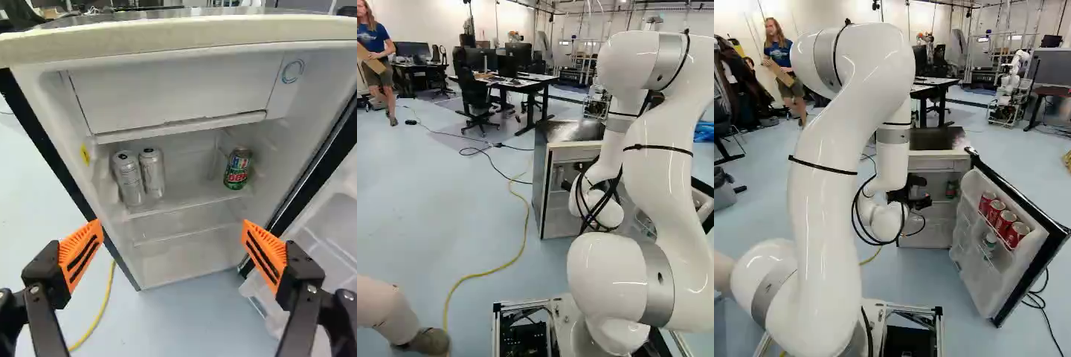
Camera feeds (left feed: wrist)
**What's the distance from my viewpoint to the fridge walls near (63, 125)?**
226 mm.

**If you measured straight from the surface at (30, 297) to the surface at (157, 120) with a ruler, what would you get?**
283 mm.

**Is the green can near (237, 169) set back farther from the camera than the surface at (54, 345)? True or false?**
True.

**So how far is the surface at (146, 89) from the fridge walls near (63, 125)?**
129 mm.

**Please report the distance between the lens and the surface at (157, 120).**
314 mm.

**Camera-wise, the surface at (30, 297) or the surface at (37, 68), which is closer?**
The surface at (30, 297).

